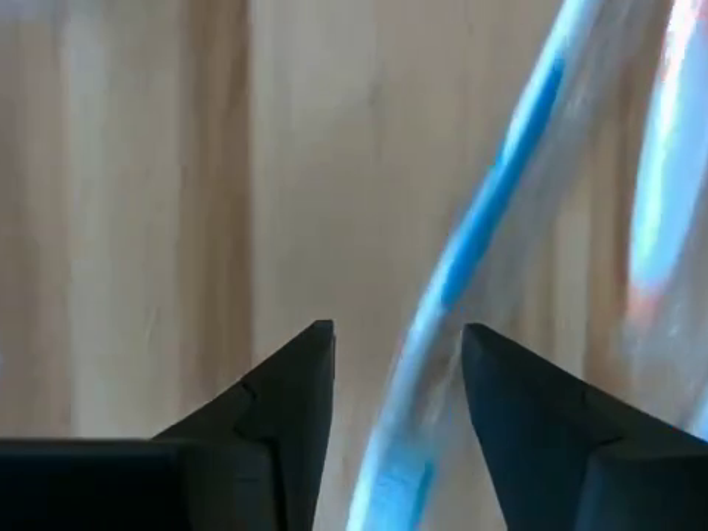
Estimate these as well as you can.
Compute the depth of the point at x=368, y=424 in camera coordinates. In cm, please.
12.5 centimetres
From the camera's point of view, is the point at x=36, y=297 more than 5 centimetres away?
Yes
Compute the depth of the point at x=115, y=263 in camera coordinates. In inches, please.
4.6 inches
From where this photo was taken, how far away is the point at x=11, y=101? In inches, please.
4.4 inches
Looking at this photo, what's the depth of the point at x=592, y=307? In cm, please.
12.8 centimetres
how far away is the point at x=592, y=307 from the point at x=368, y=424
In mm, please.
68 millimetres
